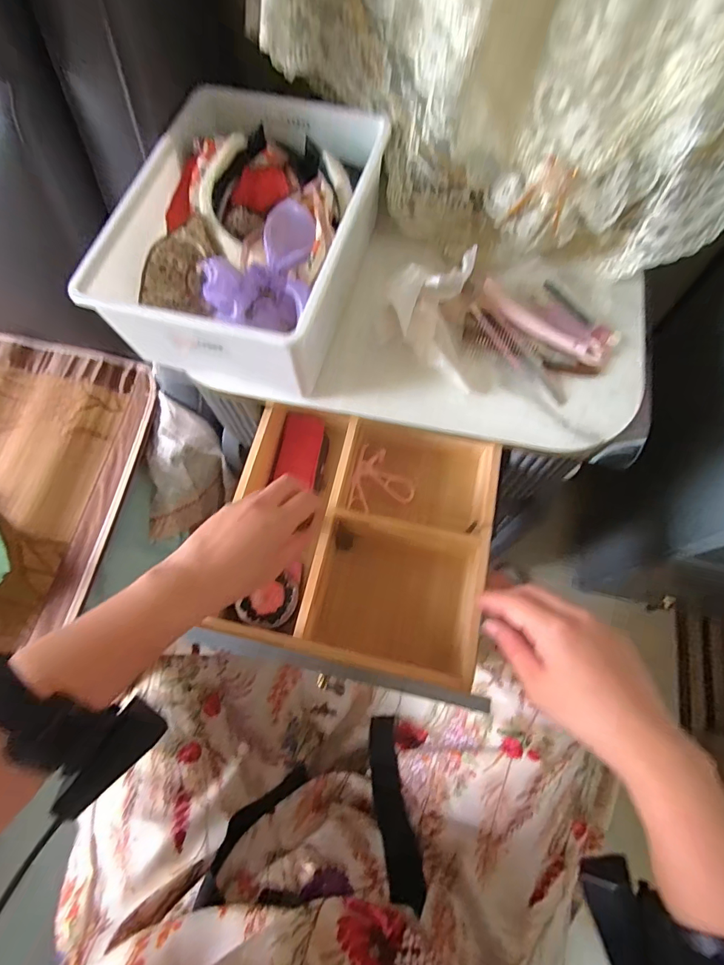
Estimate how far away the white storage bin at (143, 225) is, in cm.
43.0
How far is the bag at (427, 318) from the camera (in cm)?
41.5
